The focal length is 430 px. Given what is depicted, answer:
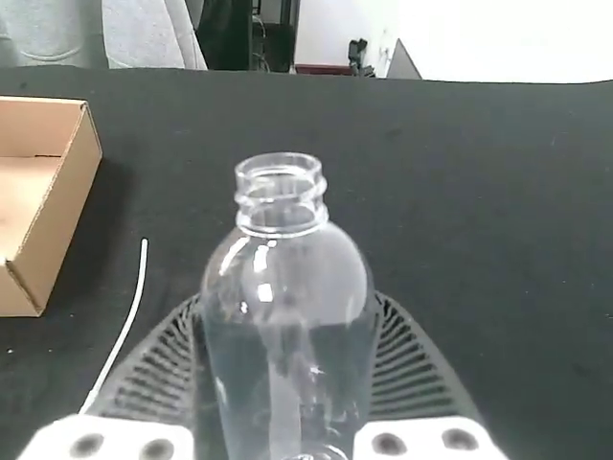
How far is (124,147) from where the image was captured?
1.129 feet

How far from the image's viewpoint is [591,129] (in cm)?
38.3

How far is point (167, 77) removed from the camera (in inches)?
16.01

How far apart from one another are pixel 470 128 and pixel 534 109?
7.4 centimetres

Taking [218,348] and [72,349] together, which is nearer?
[218,348]

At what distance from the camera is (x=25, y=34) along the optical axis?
0.601 metres

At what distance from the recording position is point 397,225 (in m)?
0.305

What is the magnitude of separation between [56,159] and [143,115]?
0.252 ft

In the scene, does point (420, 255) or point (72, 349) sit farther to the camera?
point (420, 255)

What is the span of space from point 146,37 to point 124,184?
38.8cm

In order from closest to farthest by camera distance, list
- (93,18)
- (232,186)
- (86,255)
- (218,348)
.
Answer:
(218,348) < (86,255) < (232,186) < (93,18)

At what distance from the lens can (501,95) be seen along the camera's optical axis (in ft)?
1.350

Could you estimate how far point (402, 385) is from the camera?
88mm

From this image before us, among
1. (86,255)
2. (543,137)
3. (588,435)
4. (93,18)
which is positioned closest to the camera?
(588,435)

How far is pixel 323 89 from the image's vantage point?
40.5 centimetres

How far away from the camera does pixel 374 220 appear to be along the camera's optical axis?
307mm

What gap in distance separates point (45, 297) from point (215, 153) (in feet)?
0.512

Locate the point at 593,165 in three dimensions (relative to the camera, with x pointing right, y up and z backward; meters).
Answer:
(0.236, 0.049, -0.353)

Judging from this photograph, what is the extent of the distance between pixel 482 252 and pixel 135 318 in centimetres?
22.5

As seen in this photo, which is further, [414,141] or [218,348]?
[414,141]

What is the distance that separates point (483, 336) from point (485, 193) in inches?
4.72

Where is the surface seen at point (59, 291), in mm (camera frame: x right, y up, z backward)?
(-145, -39, -263)

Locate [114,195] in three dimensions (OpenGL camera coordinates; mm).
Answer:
(-134, 22, -312)
